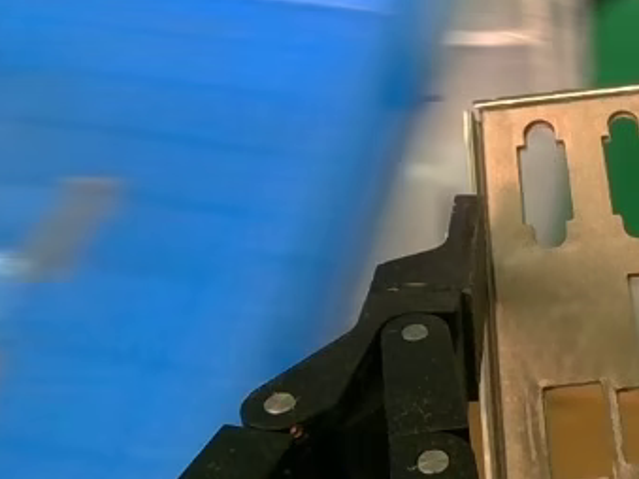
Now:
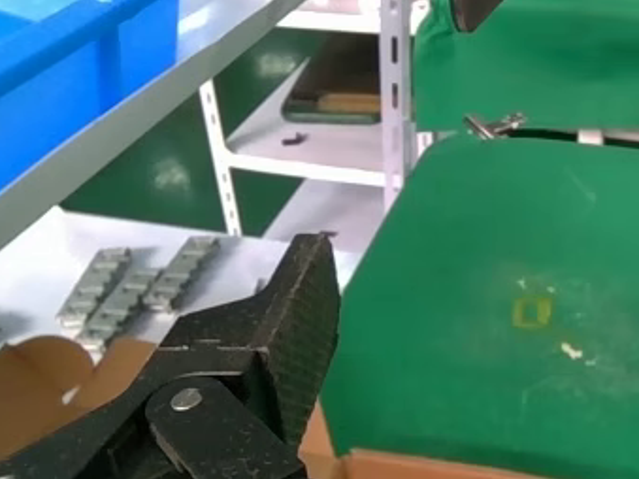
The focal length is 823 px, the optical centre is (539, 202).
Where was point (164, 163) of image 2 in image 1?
hidden
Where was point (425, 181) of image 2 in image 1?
[613, 59]
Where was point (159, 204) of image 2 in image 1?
hidden
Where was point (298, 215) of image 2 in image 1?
hidden
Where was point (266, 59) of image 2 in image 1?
out of view
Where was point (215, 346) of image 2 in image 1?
on the gripper
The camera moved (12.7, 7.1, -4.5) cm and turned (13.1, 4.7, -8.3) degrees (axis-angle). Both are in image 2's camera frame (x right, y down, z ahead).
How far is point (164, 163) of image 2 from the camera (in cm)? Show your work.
Match in image 1: hidden, so can't triangulate
Depth by eye ≈ 226.4 cm
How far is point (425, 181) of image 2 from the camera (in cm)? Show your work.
Match in image 1: (613, 59)
Lens distortion: small
Corrected for the turn = (613, 59) rotated by (-13.1, -4.7, 8.3) degrees = (551, 255)
Parallax in x = 551 - 425 = 126 px
Pixels from centre = 551 - 539 = 12 px
Depth = (focal length × move right - pixels from centre × move ahead) / parallax = (823 × 12.7 - 12 × (-4.5)) / 126 = (10452.1 - (-54)) / 126 = 10506.1 / 126 = 83.4 cm
